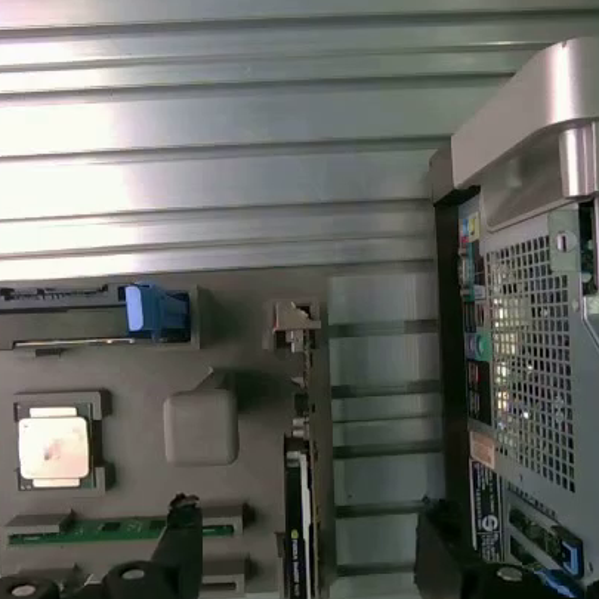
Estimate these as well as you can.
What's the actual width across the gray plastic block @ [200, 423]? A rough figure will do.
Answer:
~3 centimetres
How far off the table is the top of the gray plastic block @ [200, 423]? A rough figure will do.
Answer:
~15 centimetres
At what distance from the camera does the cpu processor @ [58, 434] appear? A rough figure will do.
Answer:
~35 centimetres
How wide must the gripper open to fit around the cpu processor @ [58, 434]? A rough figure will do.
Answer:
~5 centimetres
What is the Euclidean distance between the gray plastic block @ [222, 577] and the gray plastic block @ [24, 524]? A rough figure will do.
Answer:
~12 centimetres
